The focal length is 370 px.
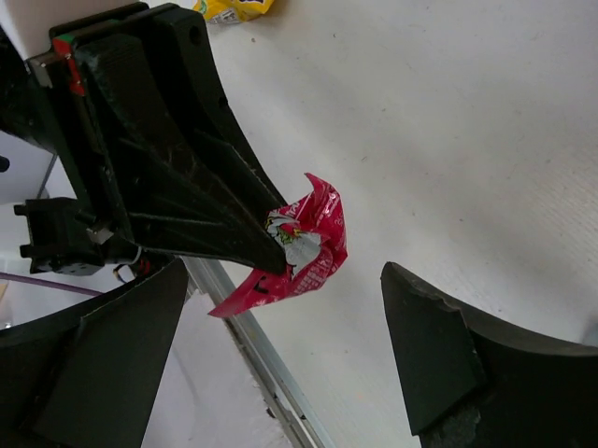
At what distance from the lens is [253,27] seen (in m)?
0.406

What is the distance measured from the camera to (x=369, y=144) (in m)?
0.326

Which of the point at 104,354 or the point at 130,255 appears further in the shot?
the point at 130,255

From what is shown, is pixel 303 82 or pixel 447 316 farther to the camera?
pixel 303 82

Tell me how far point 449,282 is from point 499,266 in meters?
0.038

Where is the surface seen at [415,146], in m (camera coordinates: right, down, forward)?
(0.096, -0.069, 0.303)

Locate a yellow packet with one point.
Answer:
[234, 7]

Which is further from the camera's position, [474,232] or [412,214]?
[412,214]

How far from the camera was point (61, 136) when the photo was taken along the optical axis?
14.4 cm

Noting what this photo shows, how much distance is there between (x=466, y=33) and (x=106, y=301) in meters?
0.310

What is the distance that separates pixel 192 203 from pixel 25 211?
321mm

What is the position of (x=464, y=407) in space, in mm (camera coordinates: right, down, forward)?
(35, 38, 77)

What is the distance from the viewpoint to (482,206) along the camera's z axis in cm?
27.3

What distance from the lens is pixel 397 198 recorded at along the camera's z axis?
31.1 centimetres

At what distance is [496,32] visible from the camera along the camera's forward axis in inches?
10.59

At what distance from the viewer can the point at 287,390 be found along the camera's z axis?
1.239 feet

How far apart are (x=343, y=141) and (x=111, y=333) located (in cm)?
28.7

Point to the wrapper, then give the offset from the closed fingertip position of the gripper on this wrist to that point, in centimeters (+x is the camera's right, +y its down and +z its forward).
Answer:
(308,243), offset (1.1, -1.0, 2.3)

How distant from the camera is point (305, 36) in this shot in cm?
36.7
